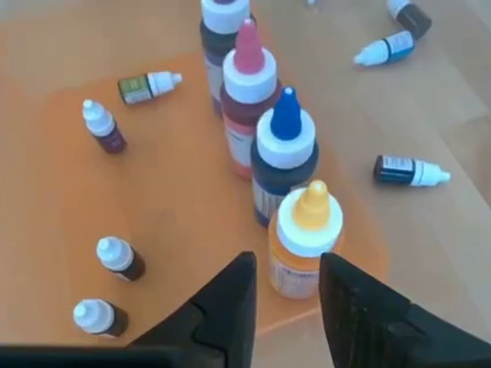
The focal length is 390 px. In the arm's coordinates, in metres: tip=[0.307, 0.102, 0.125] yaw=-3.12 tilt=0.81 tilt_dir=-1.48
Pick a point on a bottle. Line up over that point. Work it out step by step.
Bottle: at (285, 148)
Going straight down, the gripper lands at: (288, 340)
Offset right in the image ~ 0.002 m
Offset up in the image ~ 0.071 m
Image right, in the arm's axes = (cos(yaw), sin(yaw)) = (cos(-3.12), sin(-3.12)) = (-1.000, -0.022)
Image up, in the arm's axes = (-sin(yaw), cos(yaw)) = (0.022, -1.000)
Move = offset right * image right + offset up * image up = 0.002 * (-1.000, -0.022) + 0.071 * (0.022, -1.000) = (0.000, -0.071) m
Goal = tip + move = (0.307, 0.102) + (0.000, -0.071) = (0.307, 0.031) m
Distance to move = sqrt(0.000**2 + (-0.071)**2) = 0.071 m
Already lined up (within 0.02 m)? 0.071 >= 0.02, so no
